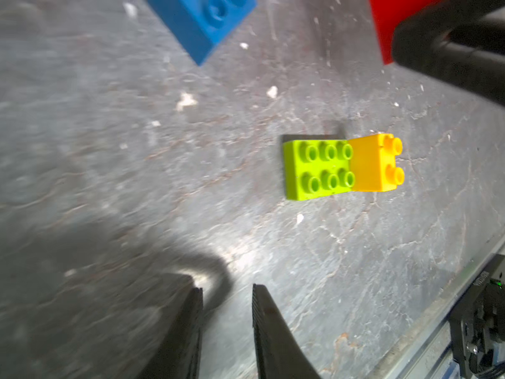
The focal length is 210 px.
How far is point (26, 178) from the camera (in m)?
0.070
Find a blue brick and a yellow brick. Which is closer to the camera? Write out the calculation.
Blue brick: pixel (200, 21), depth ≈ 8.1 cm
Yellow brick: pixel (377, 149), depth ≈ 12.3 cm
Compare the depths: 8.1 < 12.3
Closer to the camera: blue brick
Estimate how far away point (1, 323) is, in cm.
6.6
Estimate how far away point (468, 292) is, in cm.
24.6
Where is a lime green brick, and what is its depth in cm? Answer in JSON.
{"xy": [320, 175], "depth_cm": 12.2}
